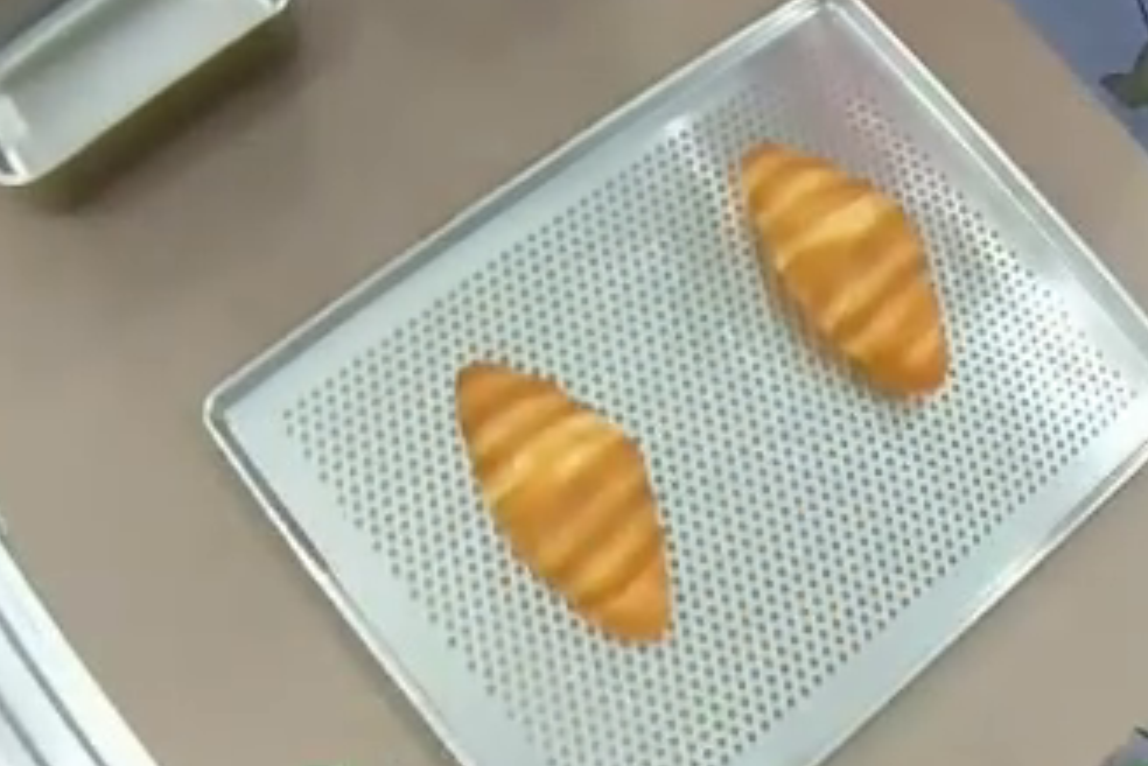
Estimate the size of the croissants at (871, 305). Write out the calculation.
Physical size ~ 12.7 cm
Edges: (796, 154), (914, 389)
Apparent size = sqrt((914 - 796)**2 + (389 - 154)**2) = 263 px
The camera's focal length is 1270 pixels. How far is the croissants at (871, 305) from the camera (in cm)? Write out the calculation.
Depth = focal length * physical size / apparent size = 1270 * 12.7 / 263 = 61.3 cm
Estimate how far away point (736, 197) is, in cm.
63.2
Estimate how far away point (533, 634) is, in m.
0.56
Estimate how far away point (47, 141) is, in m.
0.57
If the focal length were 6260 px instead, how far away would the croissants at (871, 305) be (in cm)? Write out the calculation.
Depth = focal length * physical size / apparent size = 6260 * 12.7 / 263 = 302.3 cm
